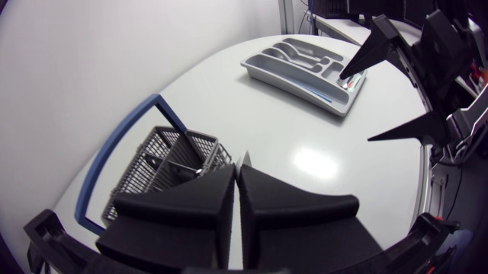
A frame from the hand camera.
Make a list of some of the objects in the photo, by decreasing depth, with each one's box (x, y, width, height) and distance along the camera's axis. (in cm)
black monitor: [308, 0, 49, 19]; 89.5 cm
gray cutlery tray: [241, 38, 126, 78]; 45.2 cm
gray dishwasher cutlery basket: [102, 126, 129, 100]; 26.3 cm

